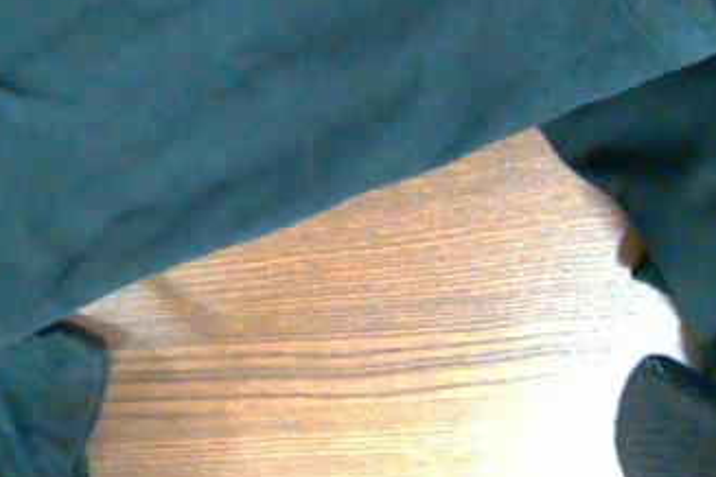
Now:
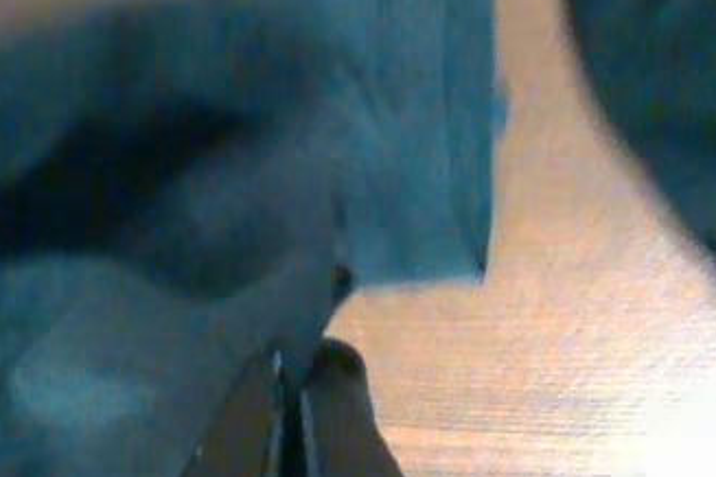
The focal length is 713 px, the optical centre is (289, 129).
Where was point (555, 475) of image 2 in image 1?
[473, 367]
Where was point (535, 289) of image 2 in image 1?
[446, 218]
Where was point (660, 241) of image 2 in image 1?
[546, 167]
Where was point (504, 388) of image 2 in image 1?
[427, 302]
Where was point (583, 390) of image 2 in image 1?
[491, 296]
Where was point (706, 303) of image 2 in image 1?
[578, 210]
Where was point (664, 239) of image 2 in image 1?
[550, 165]
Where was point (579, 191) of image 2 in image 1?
hidden
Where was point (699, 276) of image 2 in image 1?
[580, 193]
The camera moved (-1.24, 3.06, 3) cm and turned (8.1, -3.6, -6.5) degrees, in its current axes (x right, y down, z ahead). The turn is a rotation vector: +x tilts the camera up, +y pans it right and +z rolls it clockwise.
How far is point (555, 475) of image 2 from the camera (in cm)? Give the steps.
Match in image 1: (473, 367)
Lens distortion: small
Without the rotation = (473, 367) rotated by (-8.1, 3.6, 6.5) degrees = (498, 515)
Parallax in x = 498 - 555 = -57 px
Pixels from centre = 498 - 289 = 209 px
Depth = (focal length × move right - pixels from centre × move ahead) / parallax = (713 × (-1.24) - 209 × 3) / (-57) = (-884.12 - 627) / (-57) = -1511.12 / (-57) = 26.5 cm
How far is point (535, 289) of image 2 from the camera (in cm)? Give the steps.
Match in image 1: (446, 218)
Lens distortion: small
Without the rotation = (446, 218) rotated by (-8.1, 3.6, 6.5) degrees = (482, 346)
Parallax in y = 346 - 289 = 57 px
Pixels from centre = 346 - 129 = 217 px
Depth = (focal length × move down - pixels from centre × move ahead) / parallax = (713 × 3.06 - 217 × 3) / 57 = (2181.78 - 651) / 57 = 1530.78 / 57 = 26.9 cm
